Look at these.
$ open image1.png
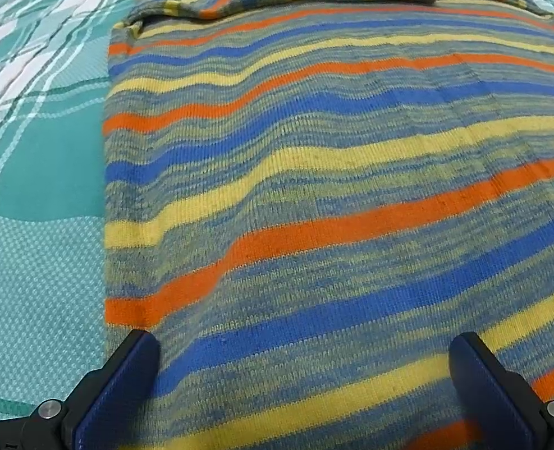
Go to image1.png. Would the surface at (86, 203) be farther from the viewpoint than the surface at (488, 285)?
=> yes
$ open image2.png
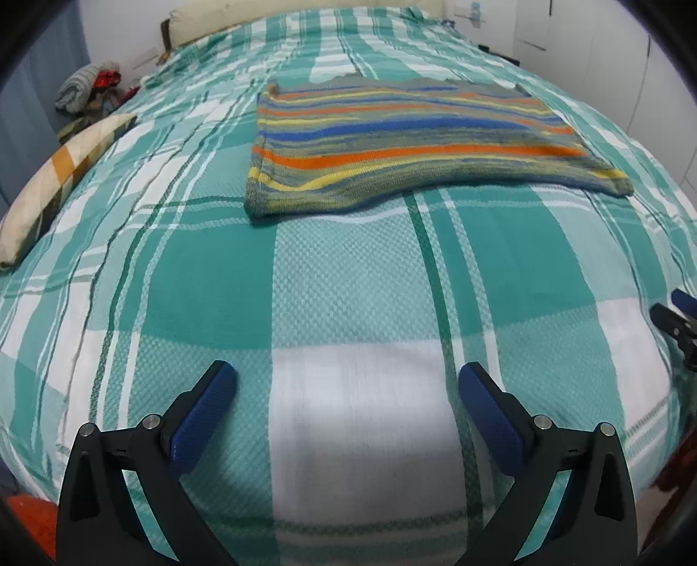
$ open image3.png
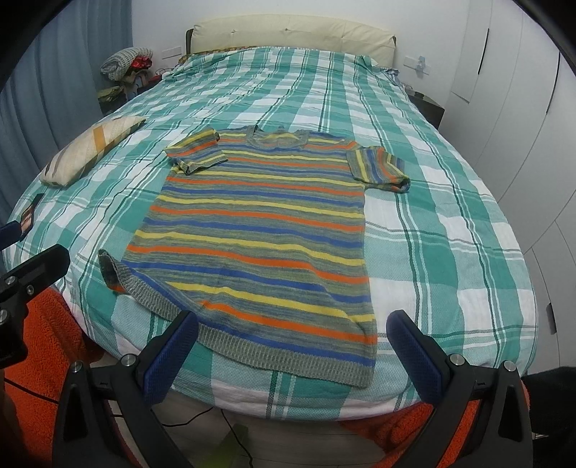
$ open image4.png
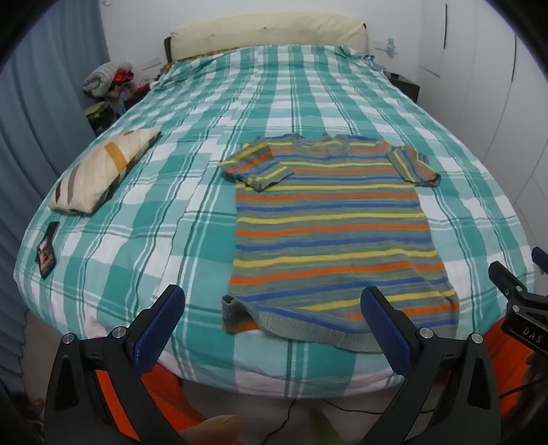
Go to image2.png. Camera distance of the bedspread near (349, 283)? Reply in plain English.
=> Estimated at 11.5 centimetres.
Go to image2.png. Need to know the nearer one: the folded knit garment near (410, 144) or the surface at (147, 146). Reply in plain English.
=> It looks like the folded knit garment near (410, 144) is nearer.
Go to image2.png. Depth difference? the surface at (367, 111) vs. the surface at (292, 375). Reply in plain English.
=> About 11.6 centimetres.
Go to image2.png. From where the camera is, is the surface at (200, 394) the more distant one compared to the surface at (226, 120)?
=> no
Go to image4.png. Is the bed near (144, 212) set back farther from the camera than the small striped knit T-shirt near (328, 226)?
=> yes
